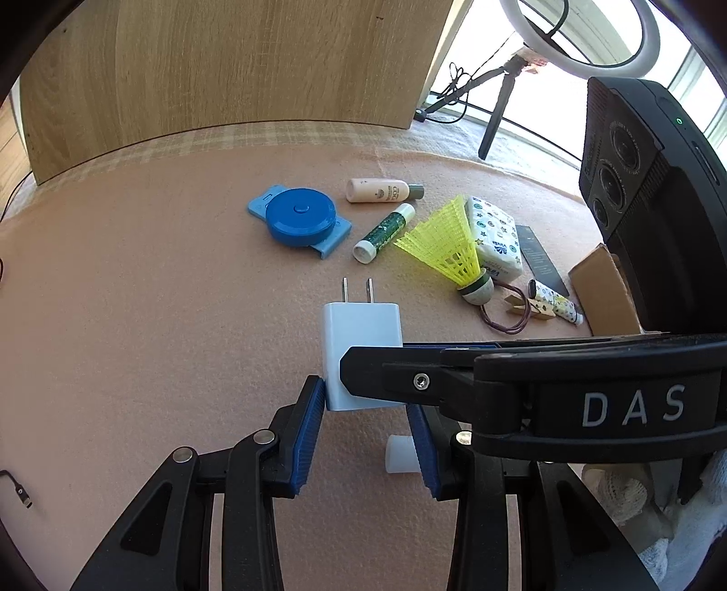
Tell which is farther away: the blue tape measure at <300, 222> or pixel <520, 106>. Pixel <520, 106>
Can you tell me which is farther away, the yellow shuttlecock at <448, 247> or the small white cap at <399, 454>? The yellow shuttlecock
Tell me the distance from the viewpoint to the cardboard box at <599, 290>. 0.228 meters
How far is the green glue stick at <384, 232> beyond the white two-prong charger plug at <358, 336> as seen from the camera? 0.079 meters
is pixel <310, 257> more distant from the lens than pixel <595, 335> Nope
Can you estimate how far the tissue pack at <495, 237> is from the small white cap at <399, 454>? 0.183 meters
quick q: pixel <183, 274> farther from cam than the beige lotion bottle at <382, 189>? Nope
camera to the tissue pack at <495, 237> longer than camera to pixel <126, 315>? Yep
